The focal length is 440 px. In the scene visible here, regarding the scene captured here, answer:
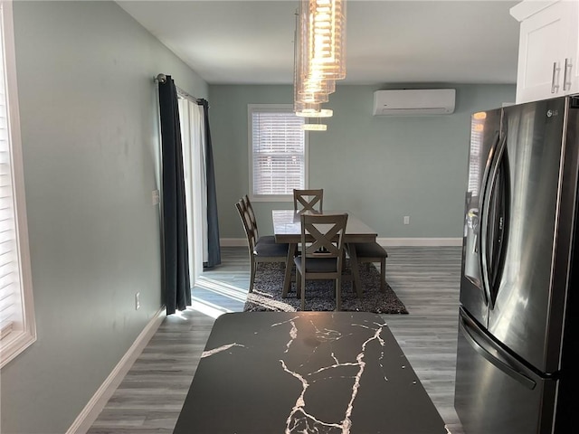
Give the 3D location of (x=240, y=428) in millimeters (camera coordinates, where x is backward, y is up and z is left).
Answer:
(-1026, -497, 116)

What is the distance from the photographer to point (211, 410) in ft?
3.58

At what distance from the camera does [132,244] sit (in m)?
3.12

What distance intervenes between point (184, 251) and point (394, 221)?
3829 millimetres

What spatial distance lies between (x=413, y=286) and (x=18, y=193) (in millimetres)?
4071

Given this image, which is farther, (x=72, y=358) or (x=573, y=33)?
(x=72, y=358)

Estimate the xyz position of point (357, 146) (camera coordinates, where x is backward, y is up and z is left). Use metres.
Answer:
(-6.59, 1.07, -1.03)

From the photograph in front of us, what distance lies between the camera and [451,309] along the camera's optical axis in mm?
4121

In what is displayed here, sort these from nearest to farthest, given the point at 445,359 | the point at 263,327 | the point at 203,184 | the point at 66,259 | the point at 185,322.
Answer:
the point at 263,327 < the point at 66,259 < the point at 445,359 < the point at 185,322 < the point at 203,184

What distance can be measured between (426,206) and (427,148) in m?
0.89

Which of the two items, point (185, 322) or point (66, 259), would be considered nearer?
point (66, 259)

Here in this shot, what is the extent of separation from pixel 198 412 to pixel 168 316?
301cm

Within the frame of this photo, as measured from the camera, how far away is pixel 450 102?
6273 mm

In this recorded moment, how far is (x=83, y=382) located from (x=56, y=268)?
27.8 inches

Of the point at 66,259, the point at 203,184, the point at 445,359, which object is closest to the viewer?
the point at 66,259

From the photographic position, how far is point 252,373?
1275 millimetres

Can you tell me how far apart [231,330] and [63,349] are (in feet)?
3.48

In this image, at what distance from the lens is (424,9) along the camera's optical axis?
2.92 meters

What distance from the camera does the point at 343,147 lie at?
658cm

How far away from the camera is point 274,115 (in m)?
6.54

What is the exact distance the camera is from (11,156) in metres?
1.70

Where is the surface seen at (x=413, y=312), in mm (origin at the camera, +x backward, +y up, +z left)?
(-4062, -889, -1159)

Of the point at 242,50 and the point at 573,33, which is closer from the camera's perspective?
the point at 573,33
